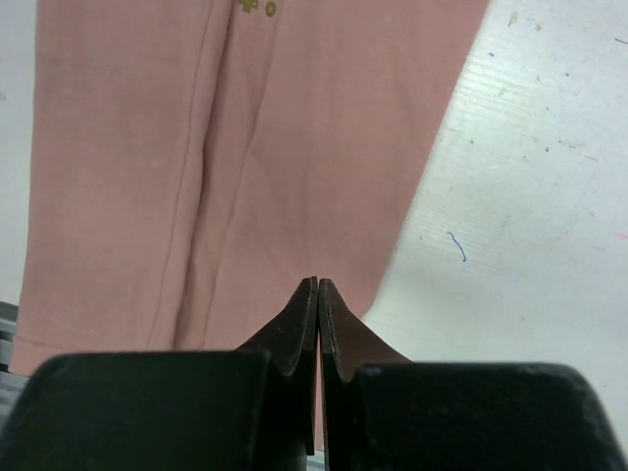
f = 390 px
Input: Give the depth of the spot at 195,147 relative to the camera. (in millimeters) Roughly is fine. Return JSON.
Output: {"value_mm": 235}
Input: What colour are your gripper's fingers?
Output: Black
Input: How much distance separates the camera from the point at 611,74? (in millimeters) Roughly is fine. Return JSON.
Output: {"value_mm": 217}
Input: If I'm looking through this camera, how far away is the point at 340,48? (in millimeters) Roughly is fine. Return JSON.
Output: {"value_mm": 216}
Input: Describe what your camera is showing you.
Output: A dusty pink piece of fabric with a fold along it lies on a marked white surface, with the dark gripper fingers in front of it at the bottom of the view.
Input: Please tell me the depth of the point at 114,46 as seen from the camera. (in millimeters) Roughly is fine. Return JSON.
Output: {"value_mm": 220}
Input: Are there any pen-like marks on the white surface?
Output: Yes, there are a few small marks on it, including a blue one.
